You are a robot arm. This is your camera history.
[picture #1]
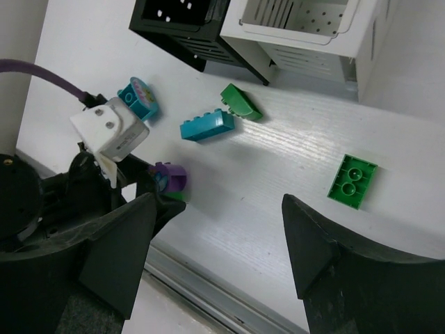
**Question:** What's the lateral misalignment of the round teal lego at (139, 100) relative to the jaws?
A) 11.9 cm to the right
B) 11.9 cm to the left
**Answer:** B

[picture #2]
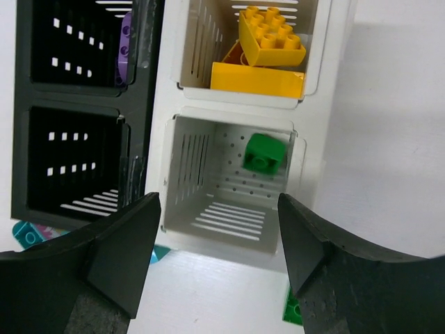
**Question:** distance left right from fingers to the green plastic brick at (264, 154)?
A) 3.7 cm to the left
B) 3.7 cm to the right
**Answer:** B

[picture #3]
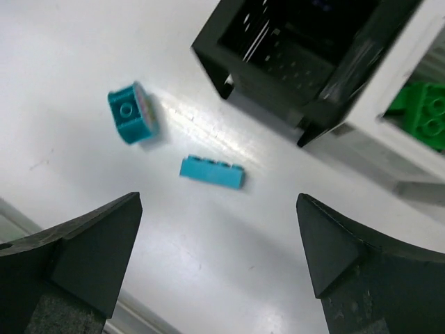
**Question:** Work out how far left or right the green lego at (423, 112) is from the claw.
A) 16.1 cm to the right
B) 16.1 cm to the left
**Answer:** A

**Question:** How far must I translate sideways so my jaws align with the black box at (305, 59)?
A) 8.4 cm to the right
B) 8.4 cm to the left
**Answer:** A

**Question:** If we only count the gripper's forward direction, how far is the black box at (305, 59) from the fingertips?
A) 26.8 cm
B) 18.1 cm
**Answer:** B

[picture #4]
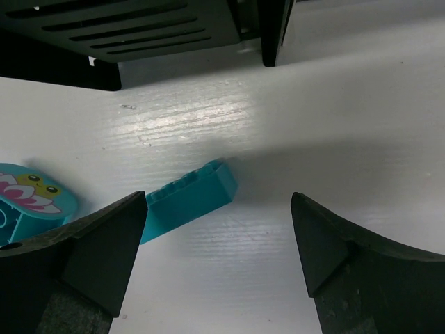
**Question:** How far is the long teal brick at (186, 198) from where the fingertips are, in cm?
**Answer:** 1.8 cm

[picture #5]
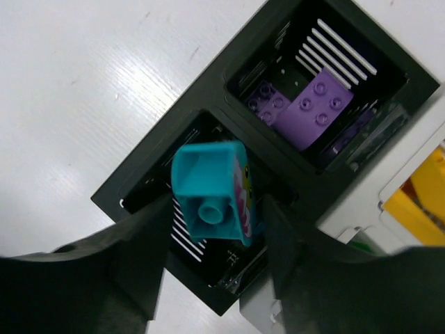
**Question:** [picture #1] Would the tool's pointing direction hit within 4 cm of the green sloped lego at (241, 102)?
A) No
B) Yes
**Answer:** A

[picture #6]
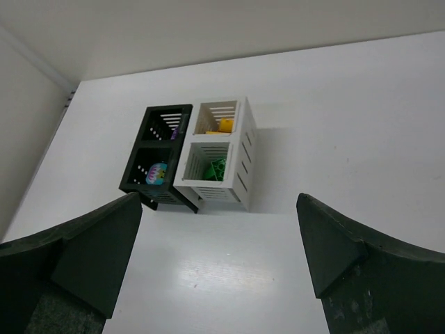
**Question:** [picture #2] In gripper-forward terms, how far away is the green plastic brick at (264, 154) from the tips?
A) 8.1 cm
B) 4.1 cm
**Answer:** A

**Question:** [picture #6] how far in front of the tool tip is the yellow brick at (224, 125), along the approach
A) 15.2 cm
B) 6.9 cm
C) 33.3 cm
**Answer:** C

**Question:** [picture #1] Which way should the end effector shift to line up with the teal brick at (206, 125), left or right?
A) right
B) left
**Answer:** B

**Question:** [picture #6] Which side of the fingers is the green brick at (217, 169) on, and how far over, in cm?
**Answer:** 1.8 cm to the left

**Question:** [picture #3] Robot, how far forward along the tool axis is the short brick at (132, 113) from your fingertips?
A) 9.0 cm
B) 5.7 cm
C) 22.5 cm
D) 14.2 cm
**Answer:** D

